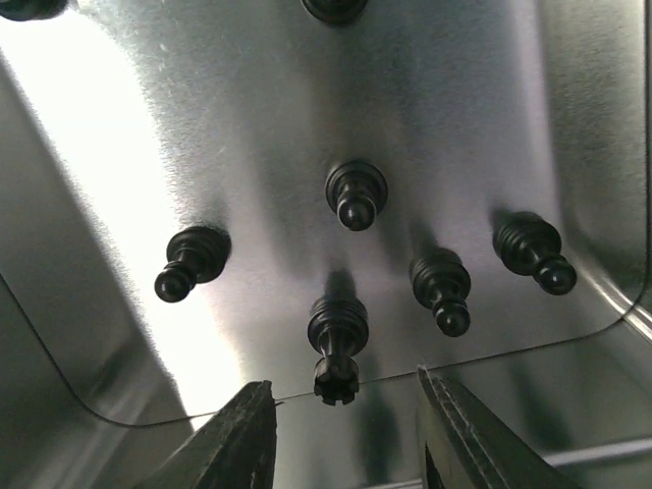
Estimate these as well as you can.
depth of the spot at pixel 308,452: 12.5 cm
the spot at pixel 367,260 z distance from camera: 12.3 cm
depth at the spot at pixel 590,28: 9.8 cm
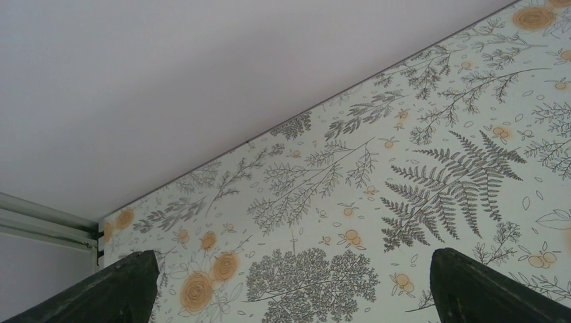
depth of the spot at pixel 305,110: 39.2 cm
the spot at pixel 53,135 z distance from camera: 29.9 cm
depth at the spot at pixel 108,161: 35.2 cm
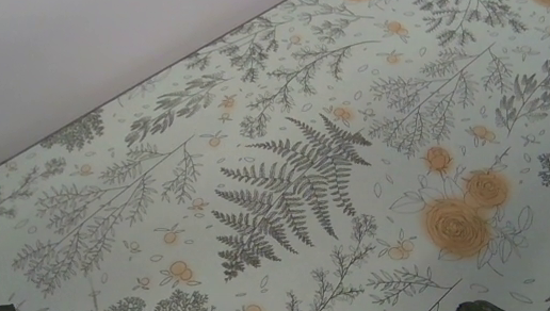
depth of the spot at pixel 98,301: 30.0 cm
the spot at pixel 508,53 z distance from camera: 42.5 cm
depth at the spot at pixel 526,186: 35.1 cm
